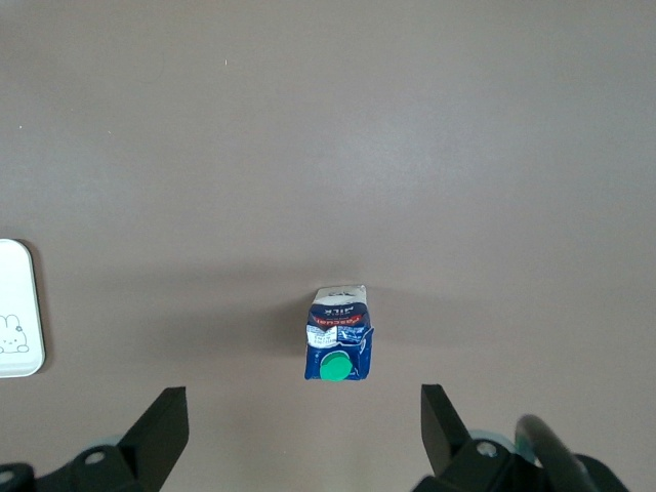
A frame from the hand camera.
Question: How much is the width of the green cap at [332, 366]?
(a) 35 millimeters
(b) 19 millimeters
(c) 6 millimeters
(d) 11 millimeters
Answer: a

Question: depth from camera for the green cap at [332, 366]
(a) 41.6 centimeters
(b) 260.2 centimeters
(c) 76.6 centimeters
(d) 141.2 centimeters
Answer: a

